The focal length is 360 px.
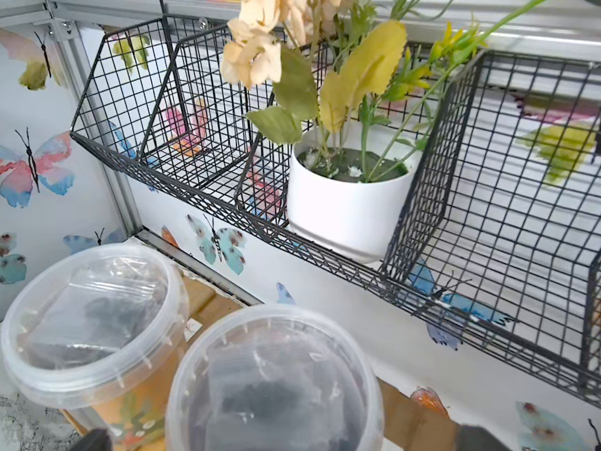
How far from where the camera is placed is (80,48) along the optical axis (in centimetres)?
56.2

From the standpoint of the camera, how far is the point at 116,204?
2.375ft

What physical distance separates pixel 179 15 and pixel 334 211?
29.4 cm

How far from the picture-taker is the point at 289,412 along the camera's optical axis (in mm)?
111

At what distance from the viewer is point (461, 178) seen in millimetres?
296

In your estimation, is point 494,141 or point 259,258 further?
point 259,258

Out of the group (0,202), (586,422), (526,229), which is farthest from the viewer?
(0,202)

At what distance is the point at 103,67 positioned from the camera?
0.554 m

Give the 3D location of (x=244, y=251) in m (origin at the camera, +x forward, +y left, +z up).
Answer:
(0.578, 0.094, -0.042)

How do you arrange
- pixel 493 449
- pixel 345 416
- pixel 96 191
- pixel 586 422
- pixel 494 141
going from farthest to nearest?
pixel 96 191 > pixel 586 422 > pixel 494 141 > pixel 345 416 > pixel 493 449

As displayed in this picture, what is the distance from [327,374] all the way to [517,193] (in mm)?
269

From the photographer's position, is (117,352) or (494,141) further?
(494,141)

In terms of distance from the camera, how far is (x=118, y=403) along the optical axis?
128 mm

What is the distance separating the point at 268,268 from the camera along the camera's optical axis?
0.557 metres

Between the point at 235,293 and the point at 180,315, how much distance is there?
480 mm

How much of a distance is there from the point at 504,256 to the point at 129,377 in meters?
0.334

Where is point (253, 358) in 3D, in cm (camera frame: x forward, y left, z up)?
(12.2, 1.7, -4.4)

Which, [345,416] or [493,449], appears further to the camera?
[345,416]

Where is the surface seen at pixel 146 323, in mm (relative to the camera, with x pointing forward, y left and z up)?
(135, 61, -36)

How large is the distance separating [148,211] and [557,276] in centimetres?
66.8

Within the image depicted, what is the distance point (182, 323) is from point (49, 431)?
1.448 feet

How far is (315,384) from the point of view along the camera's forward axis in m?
0.116

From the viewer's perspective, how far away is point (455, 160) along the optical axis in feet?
0.949
